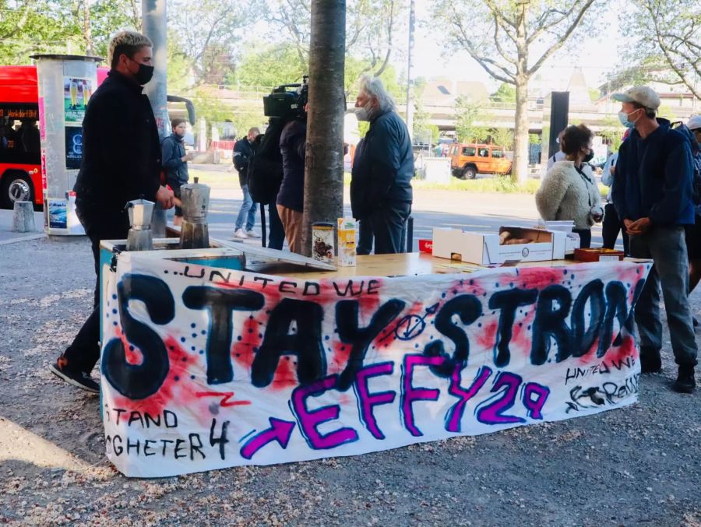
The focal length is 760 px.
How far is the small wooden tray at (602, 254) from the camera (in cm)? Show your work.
Opposite edges: (573, 255), (624, 255)
Real size ≈ 31.3 cm
Size in the image = 624 − 573 = 51 px
Depth = focal length × real size ÷ size in the image = 760 × 31.3 ÷ 51 = 466.4 cm
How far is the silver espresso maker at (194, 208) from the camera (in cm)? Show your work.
Opposite edges: (195, 177), (194, 248)
Real size ≈ 35.4 cm
Size in the image = √((195 − 194)² + (248 − 177)²) = 71 px
Depth = focal length × real size ÷ size in the image = 760 × 35.4 ÷ 71 = 378.9 cm
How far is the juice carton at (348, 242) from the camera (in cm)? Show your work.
Opposite edges: (346, 218), (346, 266)
Real size ≈ 27.0 cm
Size in the image = 266 − 218 = 48 px
Depth = focal length × real size ÷ size in the image = 760 × 27.0 ÷ 48 = 427.5 cm
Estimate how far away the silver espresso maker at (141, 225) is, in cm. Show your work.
Opposite edges: (141, 199), (139, 250)
Real size ≈ 24.2 cm
Size in the image = √((141 − 139)² + (250 − 199)²) = 51 px
Depth = focal length × real size ÷ size in the image = 760 × 24.2 ÷ 51 = 360.6 cm
